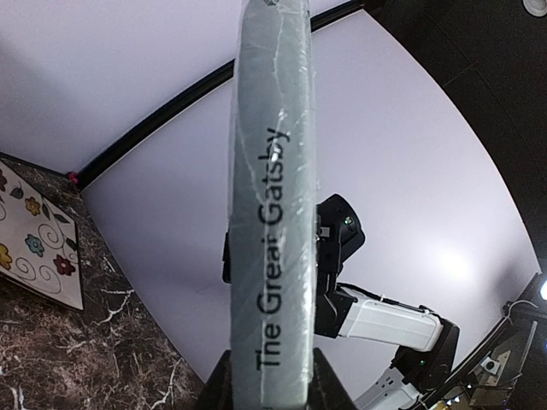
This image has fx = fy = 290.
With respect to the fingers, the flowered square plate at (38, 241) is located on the left.
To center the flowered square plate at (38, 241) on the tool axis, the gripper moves 35 cm left and 10 cm down.
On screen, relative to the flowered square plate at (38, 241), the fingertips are lower.
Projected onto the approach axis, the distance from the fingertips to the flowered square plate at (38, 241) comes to 23 cm.
